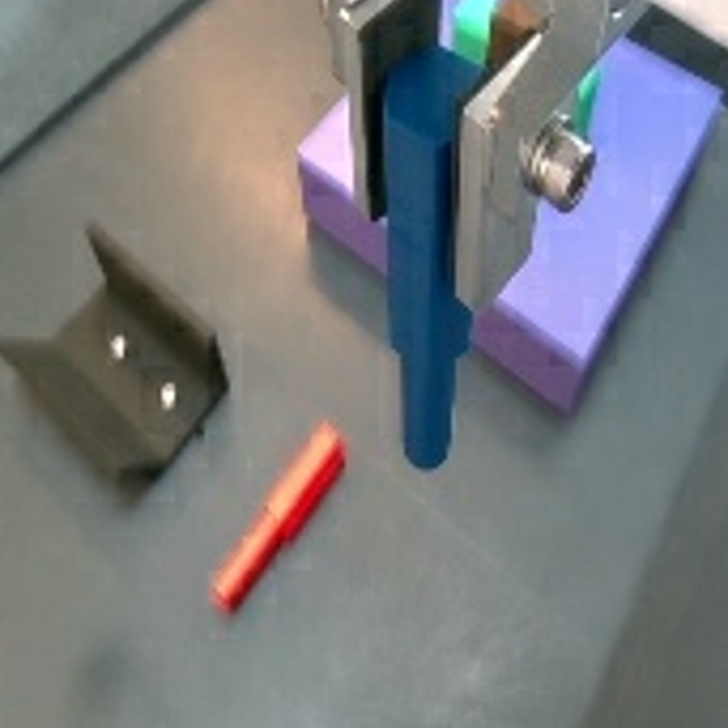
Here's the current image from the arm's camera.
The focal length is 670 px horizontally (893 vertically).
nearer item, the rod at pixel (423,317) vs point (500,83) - point (500,83)
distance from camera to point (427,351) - 16.2 centimeters
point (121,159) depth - 56.3 centimeters
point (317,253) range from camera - 50.9 centimeters
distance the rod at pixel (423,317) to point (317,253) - 36.2 centimeters
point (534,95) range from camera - 10.7 centimeters
